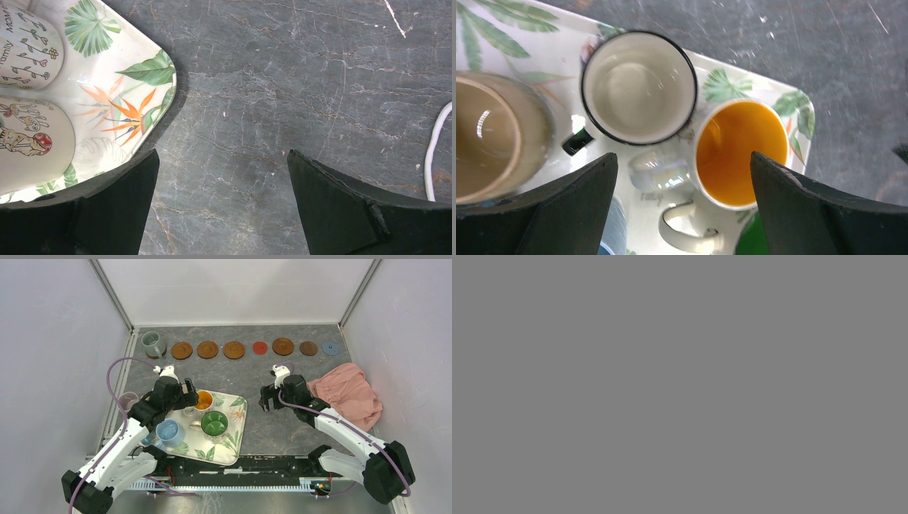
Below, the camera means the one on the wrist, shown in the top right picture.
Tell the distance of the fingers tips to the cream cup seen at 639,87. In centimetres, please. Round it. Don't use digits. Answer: fourteen centimetres
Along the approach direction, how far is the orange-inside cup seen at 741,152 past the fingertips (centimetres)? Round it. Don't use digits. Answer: six centimetres
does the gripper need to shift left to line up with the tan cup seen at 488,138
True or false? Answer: true
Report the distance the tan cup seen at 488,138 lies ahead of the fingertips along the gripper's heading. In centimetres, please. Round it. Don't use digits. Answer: five centimetres
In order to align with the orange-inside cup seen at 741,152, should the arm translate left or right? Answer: right
